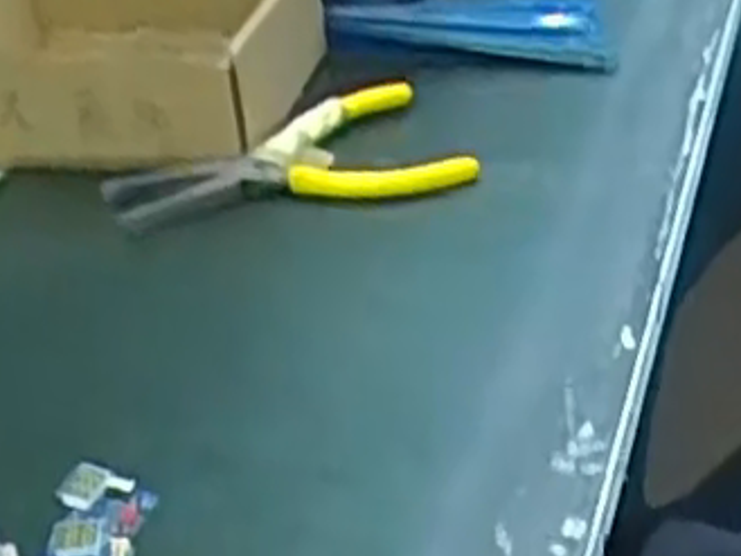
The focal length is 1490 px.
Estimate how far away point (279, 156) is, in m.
0.619
